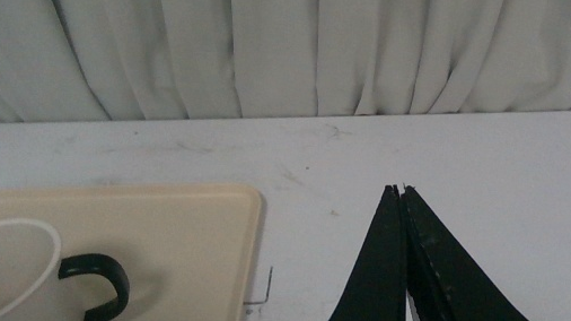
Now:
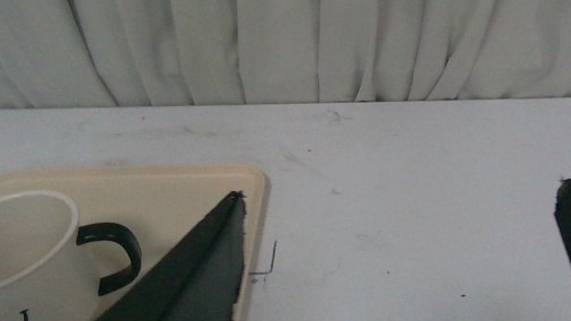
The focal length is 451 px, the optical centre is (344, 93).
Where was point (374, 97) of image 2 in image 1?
[374, 111]
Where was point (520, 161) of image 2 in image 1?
[526, 178]
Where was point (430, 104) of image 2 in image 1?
[432, 118]
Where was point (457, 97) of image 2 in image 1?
[460, 111]
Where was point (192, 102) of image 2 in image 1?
[186, 116]
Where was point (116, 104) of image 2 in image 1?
[108, 118]
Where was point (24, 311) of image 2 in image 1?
out of view
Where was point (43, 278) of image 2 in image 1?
[20, 317]
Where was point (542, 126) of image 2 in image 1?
[548, 140]
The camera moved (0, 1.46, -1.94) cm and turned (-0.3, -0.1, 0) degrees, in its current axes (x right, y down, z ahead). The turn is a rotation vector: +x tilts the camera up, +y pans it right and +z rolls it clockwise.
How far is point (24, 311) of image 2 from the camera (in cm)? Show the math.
Same point in image 1: out of view, so can't triangulate
Depth ≈ 29.6 cm
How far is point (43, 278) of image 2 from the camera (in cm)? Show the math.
Same point in image 1: (20, 317)
Lens distortion: small
Without the rotation = (20, 317) rotated by (0.3, 0.1, 0) degrees = (22, 314)
Disparity in y = 314 − 278 = 36 px
Pixels from centre = 314 − 93 = 221 px
Depth = (focal length × move down − pixels from centre × move ahead) ÷ disparity = (451 × 1.46 − 221 × (-1.94)) ÷ 36 = (658.46 − (-428.74)) ÷ 36 = 1087.2 ÷ 36 = 30.2 cm
